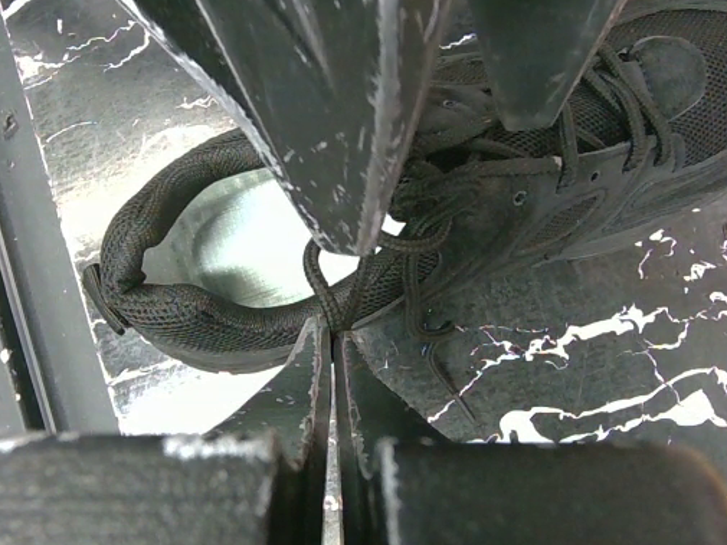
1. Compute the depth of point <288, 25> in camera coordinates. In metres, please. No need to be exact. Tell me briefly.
From the viewpoint of this photo, point <288, 25> is 0.07 metres away.
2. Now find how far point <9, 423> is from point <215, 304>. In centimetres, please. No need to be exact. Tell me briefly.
A string stretched from point <215, 304> to point <9, 423> would measure 18 centimetres.
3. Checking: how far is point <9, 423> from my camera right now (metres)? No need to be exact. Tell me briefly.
From the lens, point <9, 423> is about 0.26 metres away.
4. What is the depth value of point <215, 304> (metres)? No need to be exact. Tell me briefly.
The z-distance from the camera to point <215, 304> is 0.16 metres.
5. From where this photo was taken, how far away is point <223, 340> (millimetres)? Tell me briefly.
In this image, the depth of point <223, 340> is roughly 164 millimetres.
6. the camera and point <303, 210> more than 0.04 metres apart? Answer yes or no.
yes
